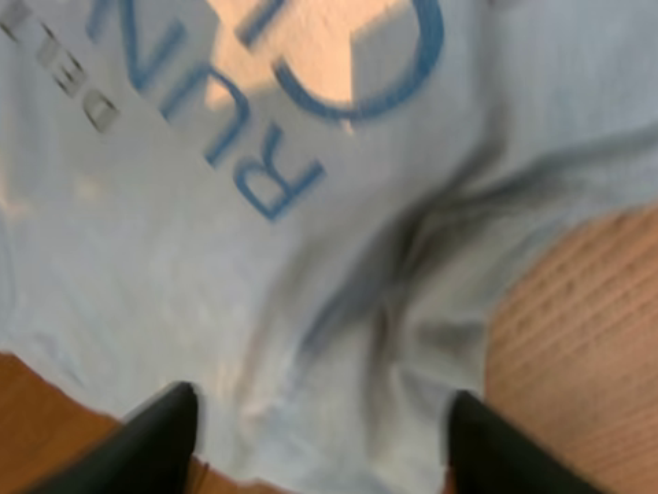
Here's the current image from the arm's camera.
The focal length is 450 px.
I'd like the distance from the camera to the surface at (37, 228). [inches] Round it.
8in
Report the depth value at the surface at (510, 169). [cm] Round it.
15cm
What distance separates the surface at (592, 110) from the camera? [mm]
140mm
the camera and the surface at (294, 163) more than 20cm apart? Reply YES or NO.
NO
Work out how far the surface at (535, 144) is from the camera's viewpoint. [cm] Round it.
15cm
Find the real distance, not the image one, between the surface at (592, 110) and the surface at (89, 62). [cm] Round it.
18cm
